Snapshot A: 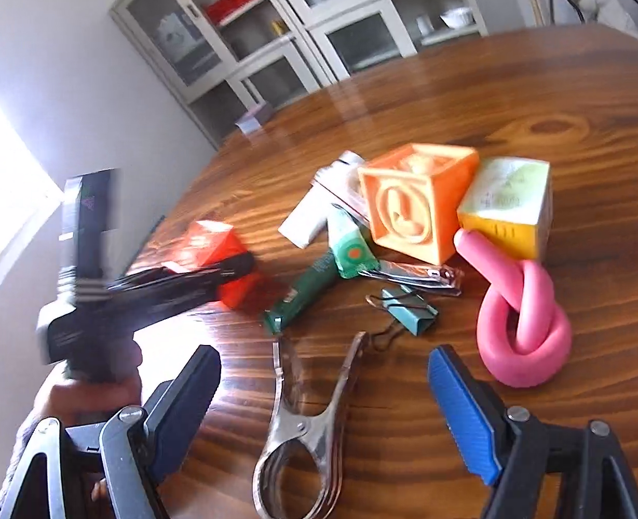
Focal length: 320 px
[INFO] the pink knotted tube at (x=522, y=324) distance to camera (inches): 4
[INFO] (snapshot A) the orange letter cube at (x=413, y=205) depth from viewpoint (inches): 6
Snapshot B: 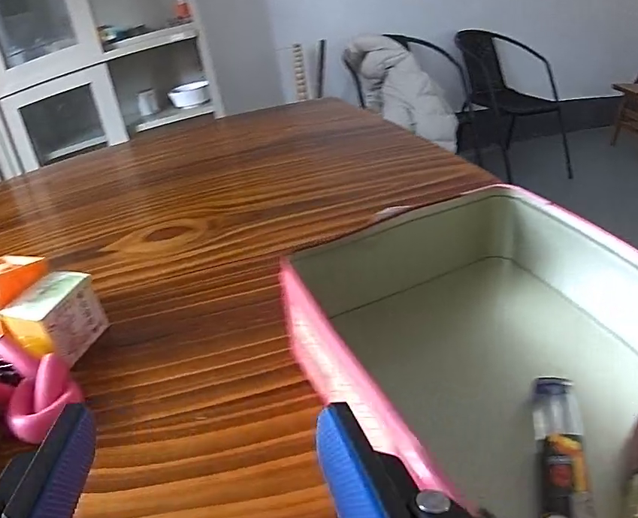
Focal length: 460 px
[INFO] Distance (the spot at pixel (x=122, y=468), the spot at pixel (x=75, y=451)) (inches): 5
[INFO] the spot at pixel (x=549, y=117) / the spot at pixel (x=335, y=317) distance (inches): 119
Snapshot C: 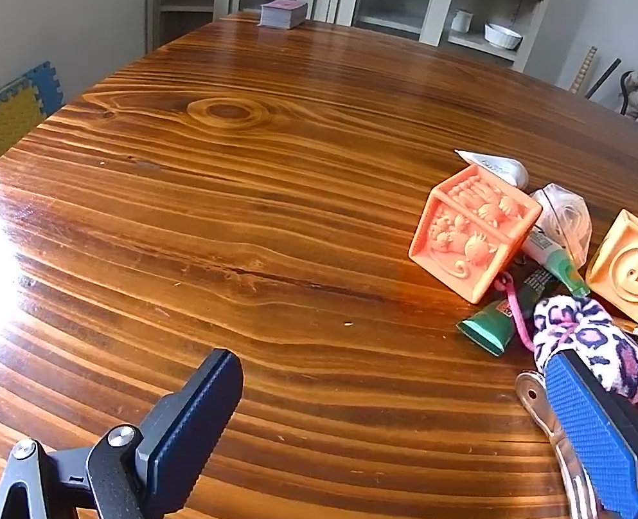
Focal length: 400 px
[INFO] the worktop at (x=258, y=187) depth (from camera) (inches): 11
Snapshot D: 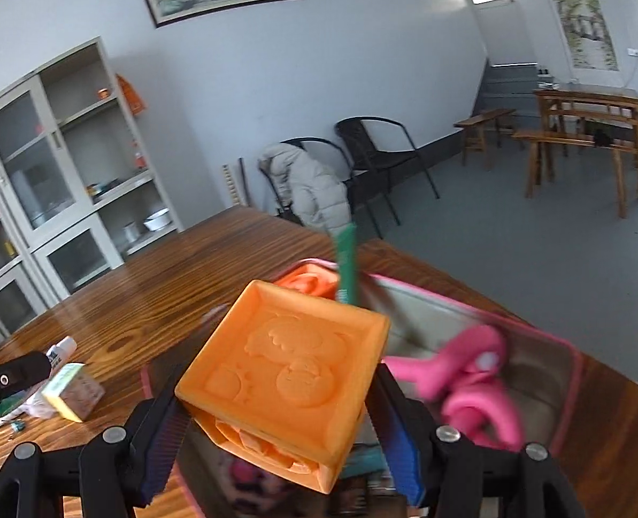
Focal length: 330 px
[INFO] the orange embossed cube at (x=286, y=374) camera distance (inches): 4
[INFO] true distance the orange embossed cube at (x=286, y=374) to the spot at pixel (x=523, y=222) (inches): 83
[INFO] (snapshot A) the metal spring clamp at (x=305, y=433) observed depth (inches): 6
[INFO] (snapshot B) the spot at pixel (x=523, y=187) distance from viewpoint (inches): 85
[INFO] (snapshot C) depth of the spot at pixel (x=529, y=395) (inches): 7
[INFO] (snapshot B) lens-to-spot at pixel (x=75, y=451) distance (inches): 3
